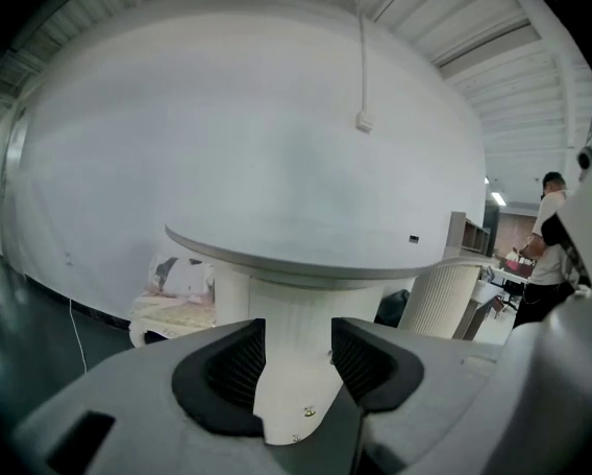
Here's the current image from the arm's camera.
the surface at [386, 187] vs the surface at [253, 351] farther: the surface at [386, 187]
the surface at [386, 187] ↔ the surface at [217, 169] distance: 34.2 inches
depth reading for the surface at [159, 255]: 22.2 inches
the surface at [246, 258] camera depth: 4.2 inches
